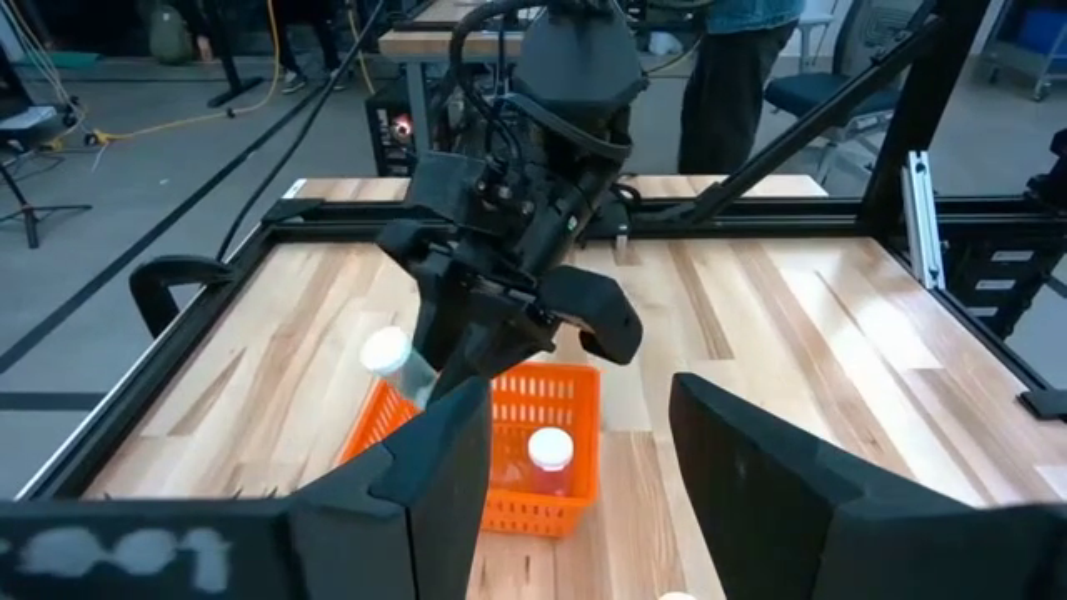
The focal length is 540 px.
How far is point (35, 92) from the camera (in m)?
3.553
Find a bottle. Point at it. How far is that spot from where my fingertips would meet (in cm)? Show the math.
Where the fingertips would meet: at (587, 399), depth ≈ 11.0 cm
Bottle: at (390, 357), depth ≈ 27.6 cm
Ahead = object depth − fingertip depth = 27.6 − 11.0 = 16.6 cm
Right of the fingertips ≈ -8.5 cm
Down from the fingertips ≈ 0.8 cm
Straight-line distance = √(ahead² + right² + down²) = √(16.6² + (-8.5)² + 0.8²) = 18.7 cm
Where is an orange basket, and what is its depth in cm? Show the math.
Location: (546, 394)
Opposite edges: (536, 534), (550, 364)
Size in the image = √((550 − 536)² + (534 − 364)²) = 171 px
True size ≈ 11.4 cm
Depth = focal length × true size ÷ size in the image = 540 × 11.4 ÷ 171 = 36.0 cm
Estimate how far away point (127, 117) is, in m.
3.598
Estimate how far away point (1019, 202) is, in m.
0.662
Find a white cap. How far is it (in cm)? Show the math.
Location: (551, 447)
Opposite edges: (529, 449), (572, 449)
Size in the image = 572 − 529 = 43 px
True size ≈ 2.6 cm
Depth = focal length × true size ÷ size in the image = 540 × 2.6 ÷ 43 = 32.7 cm
